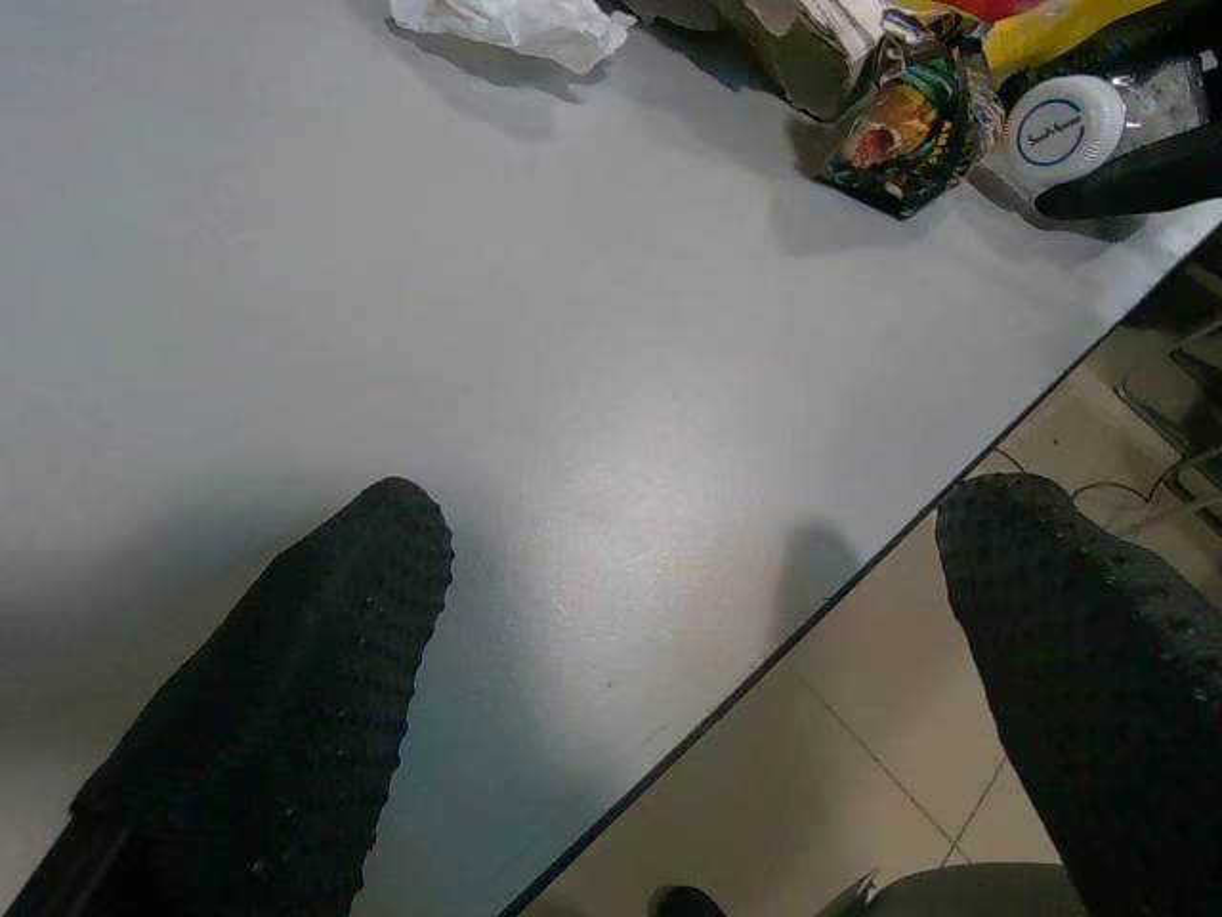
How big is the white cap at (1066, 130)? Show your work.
Physical span ~ 3.0 cm
Edges: (1048, 80), (1083, 175)
Apparent span = sqrt((1083 - 1048)**2 + (175 - 80)**2) = 101 px
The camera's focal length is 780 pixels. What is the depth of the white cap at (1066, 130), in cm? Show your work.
Distance = focal length * physical span / apparent span = 780 * 3.0 / 101 = 23.2 cm
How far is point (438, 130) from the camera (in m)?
0.16
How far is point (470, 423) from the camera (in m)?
0.12
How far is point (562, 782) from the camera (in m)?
0.10
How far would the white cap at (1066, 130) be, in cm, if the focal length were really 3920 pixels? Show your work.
Distance = focal length * physical span / apparent span = 3920 * 3.0 / 101 = 116.4 cm
